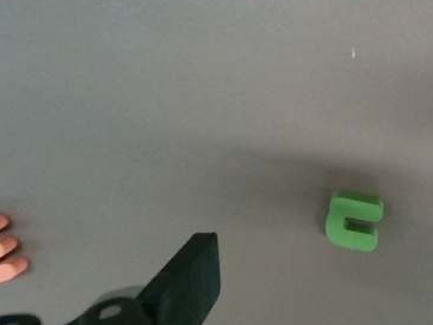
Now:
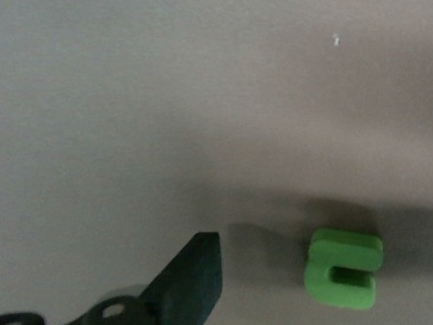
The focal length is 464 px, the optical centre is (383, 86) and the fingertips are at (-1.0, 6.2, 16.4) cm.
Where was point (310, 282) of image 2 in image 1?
[329, 229]
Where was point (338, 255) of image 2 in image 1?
[349, 208]
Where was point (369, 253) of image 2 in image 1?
[373, 208]
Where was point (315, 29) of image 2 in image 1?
[337, 45]
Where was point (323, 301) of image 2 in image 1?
[338, 243]
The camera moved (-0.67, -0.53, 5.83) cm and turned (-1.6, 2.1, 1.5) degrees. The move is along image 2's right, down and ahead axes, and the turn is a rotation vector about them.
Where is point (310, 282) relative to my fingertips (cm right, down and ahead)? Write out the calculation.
Match in image 1: (329, 229)
Lens distortion: small
Corrected for the turn = (329, 229) rotated by (1.6, -2.1, -1.5) degrees = (316, 217)
Shift in y = 217 - 282 = -65 px
Pixels from centre = 217 - 86 = 131 px
Depth = (focal length * move down - pixels from centre * move ahead) / shift = (464 * (-0.53) - 131 * 5.83) / (-65) = (-245.92 - 763.73) / (-65) = -1009.65 / (-65) = 15.5 cm
Right of the camera = (x - centre x) * depth / focal length = (310 - 383) * 15.5 / 464 = -2.4 cm
Down from the camera = (y - centre y) * depth / focal length = (282 - 86) * 15.5 / 464 = 6.5 cm
From the fingertips = (right, down, depth) - fingertips = (-2.4, 6.5, 15.5) - (-1.0, 6.2, 16.4) = (-1.4, 0.3, -0.9) cm
Between the fingers? yes
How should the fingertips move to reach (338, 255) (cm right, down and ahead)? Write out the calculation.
Match in image 1: (349, 208)
Lens distortion: small
Corrected for the turn = (349, 208) rotated by (1.6, -2.1, -1.5) degrees = (335, 196)
Shift in y = 196 - 255 = -59 px
Pixels from centre = 196 - 86 = 110 px
Depth = (focal length * move down - pixels from centre * move ahead) / shift = (464 * (-0.53) - 110 * 5.83) / (-59) = (-245.92 - 641.3) / (-59) = -887.22 / (-59) = 15.0 cm
Right of the camera = (x - centre x) * depth / focal length = (338 - 383) * 15.0 / 464 = -1.5 cm
Down from the camera = (y - centre y) * depth / focal length = (255 - 86) * 15.0 / 464 = 5.5 cm
From the fingertips = (right, down, depth) - fingertips = (-1.5, 5.5, 15.0) - (-1.0, 6.2, 16.4) = (-0.5, -0.7, -1.4) cm
Between the fingers? yes
